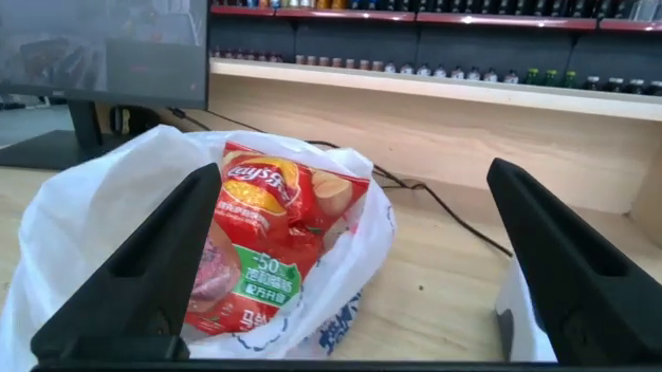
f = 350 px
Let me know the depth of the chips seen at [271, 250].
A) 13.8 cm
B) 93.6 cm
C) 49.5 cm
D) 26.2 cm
D
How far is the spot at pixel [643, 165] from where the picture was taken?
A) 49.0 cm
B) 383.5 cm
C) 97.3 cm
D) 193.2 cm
A
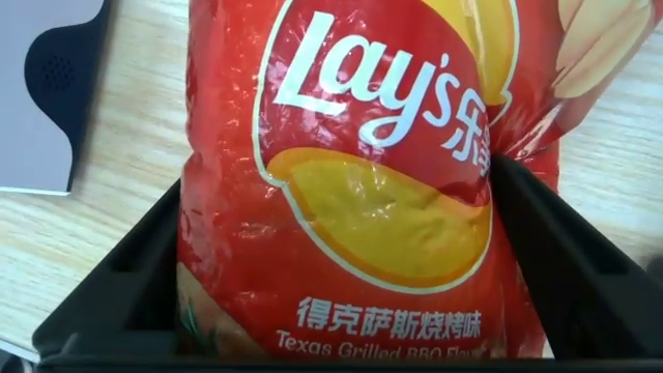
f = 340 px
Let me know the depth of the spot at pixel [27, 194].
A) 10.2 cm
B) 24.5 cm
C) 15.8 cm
C
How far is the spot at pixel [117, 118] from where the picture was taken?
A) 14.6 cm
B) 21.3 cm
A
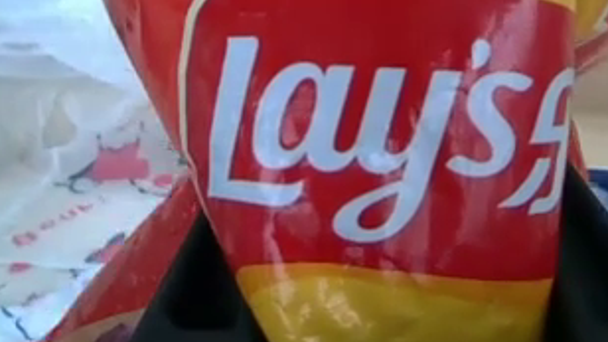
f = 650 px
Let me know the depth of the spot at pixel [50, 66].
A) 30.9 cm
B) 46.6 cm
B
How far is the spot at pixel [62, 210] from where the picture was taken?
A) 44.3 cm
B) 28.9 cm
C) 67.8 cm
A
